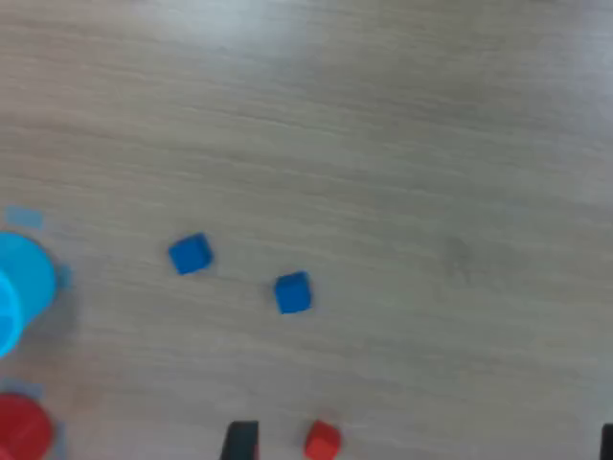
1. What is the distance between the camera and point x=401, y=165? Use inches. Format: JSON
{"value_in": 18.7}
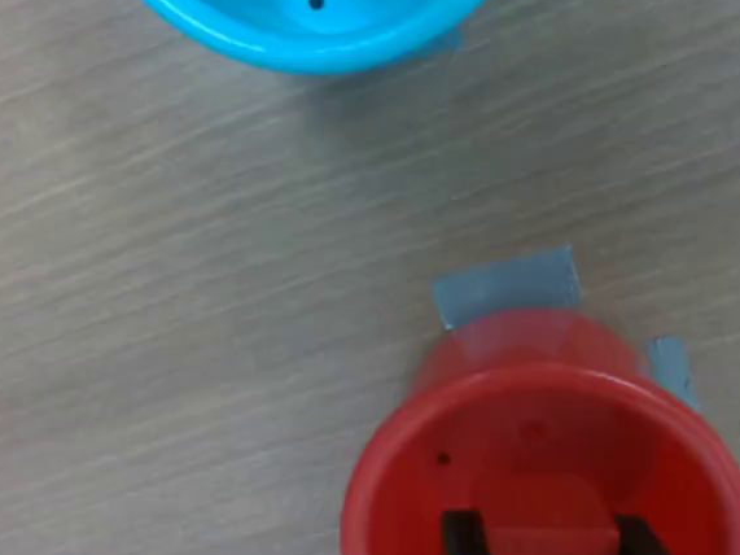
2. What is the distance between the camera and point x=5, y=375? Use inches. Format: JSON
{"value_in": 11.0}
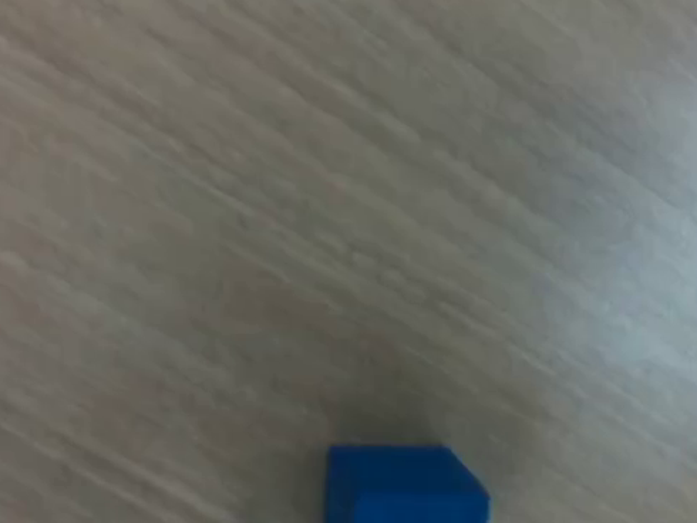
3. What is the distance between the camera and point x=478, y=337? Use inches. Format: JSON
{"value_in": 7.1}
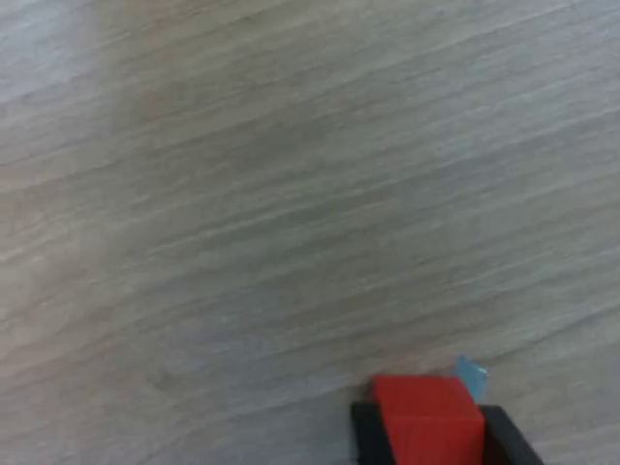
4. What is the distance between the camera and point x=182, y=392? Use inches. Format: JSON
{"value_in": 7.0}
